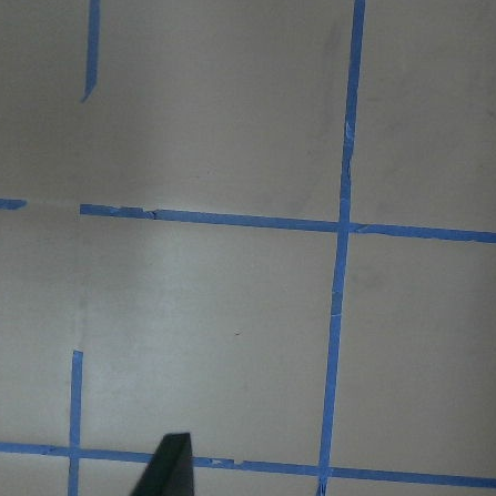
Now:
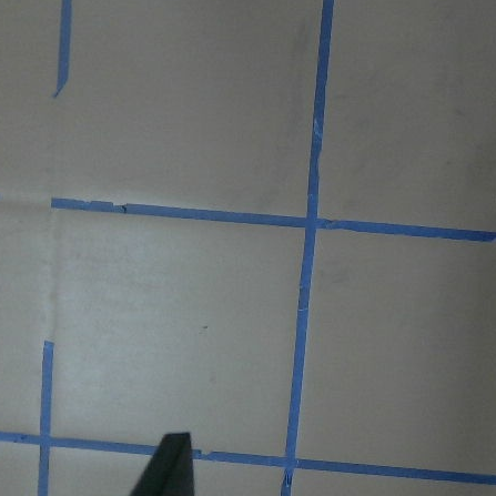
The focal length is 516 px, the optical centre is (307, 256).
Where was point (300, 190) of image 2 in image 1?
[332, 194]
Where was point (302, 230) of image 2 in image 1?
[334, 234]
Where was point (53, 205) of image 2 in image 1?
[82, 212]
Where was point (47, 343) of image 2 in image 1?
[76, 352]
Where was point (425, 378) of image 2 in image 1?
[460, 383]
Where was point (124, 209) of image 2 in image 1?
[154, 215]
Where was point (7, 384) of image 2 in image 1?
[34, 395]
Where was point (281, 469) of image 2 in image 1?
[315, 478]
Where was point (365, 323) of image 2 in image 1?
[399, 328]
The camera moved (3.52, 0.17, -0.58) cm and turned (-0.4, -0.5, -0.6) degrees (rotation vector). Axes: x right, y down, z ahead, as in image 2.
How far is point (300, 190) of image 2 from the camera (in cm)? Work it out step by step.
In image 1: (332, 194)
Lens distortion: small
Corrected for the turn = (332, 194) rotated by (0.4, 0.5, 0.6) degrees = (337, 191)
Disparity in x = 337 - 300 = 37 px
Pixels from centre = 337 - 307 = 30 px
Depth = (focal length * move right - pixels from centre * move ahead) / disparity = (516 * 3.52 - 30 * (-0.58)) / 37 = (1816.32 - (-17.4)) / 37 = 1833.72 / 37 = 49.6 cm
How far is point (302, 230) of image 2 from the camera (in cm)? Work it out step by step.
In image 1: (334, 234)
Lens distortion: small
Corrected for the turn = (334, 234) rotated by (0.4, 0.5, 0.6) degrees = (339, 231)
Disparity in x = 339 - 302 = 37 px
Pixels from centre = 339 - 307 = 32 px
Depth = (focal length * move right - pixels from centre * move ahead) / disparity = (516 * 3.52 - 32 * (-0.58)) / 37 = (1816.32 - (-18.56)) / 37 = 1834.88 / 37 = 49.6 cm
